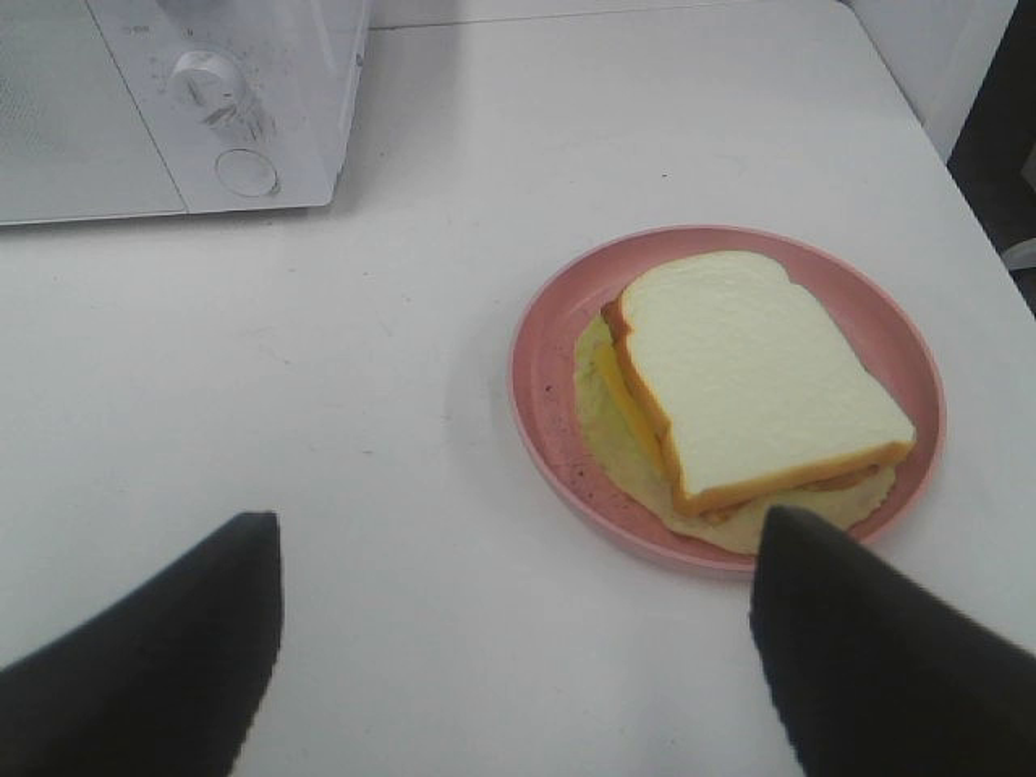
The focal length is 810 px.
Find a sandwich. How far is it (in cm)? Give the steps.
Position in the image: (729, 403)
Endpoints: (627, 492), (838, 330)
Span in the image = √((838 − 627)² + (492 − 330)²) = 266 px
Real span ≈ 13.0 cm
Distance = focal length × real span ÷ span in the image = 810 × 13.0 ÷ 266 = 39.6 cm
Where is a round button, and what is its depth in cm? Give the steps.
Position in the image: (246, 170)
Endpoints: (216, 173), (275, 173)
Span in the image = 275 − 216 = 59 px
Real span ≈ 3.7 cm
Distance = focal length × real span ÷ span in the image = 810 × 3.7 ÷ 59 = 50.8 cm
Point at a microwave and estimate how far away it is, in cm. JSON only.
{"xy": [146, 106], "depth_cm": 46.4}
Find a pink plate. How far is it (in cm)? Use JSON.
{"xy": [891, 347], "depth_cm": 41.9}
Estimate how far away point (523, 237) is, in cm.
51.7
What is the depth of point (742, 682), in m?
0.33
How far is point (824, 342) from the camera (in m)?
0.39
